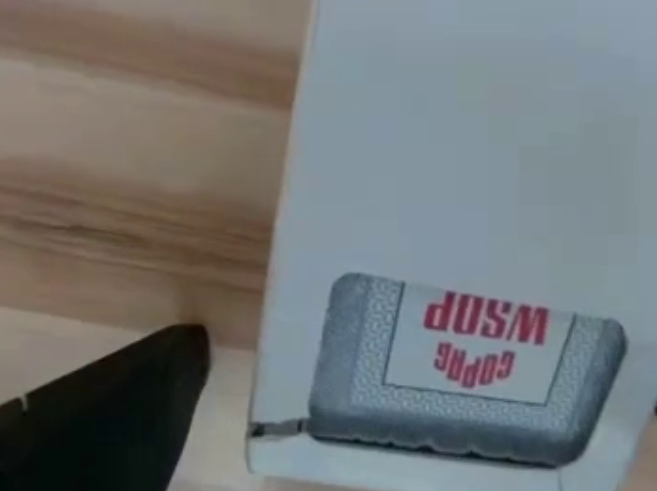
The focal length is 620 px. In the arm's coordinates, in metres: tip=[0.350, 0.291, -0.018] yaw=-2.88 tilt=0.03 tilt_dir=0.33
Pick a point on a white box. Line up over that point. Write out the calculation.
White box: at (565, 168)
Spot straight below the gripper: (428, 349)
Gap right in the picture ≈ 0.012 m
Gap up in the picture ≈ 0.040 m
Picture right, in the arm's axes = (cos(yaw), sin(yaw)) = (cos(-2.88), sin(-2.88)) = (-0.966, -0.259)
Picture up, in the arm's axes = (-sin(yaw), cos(yaw)) = (0.259, -0.966)
Move = gap right * picture right + gap up * picture up = 0.012 * (-0.966, -0.259) + 0.040 * (0.259, -0.966) = (-0.001, -0.042) m
Goal = tip + move = (0.350, 0.291) + (-0.001, -0.042) = (0.349, 0.249) m
Length of the move = sqrt((-0.001)^2 + (-0.042)^2) = 0.042 m
Lined up before moving (within 0.02 m)? 0.042 >= 0.02, so no
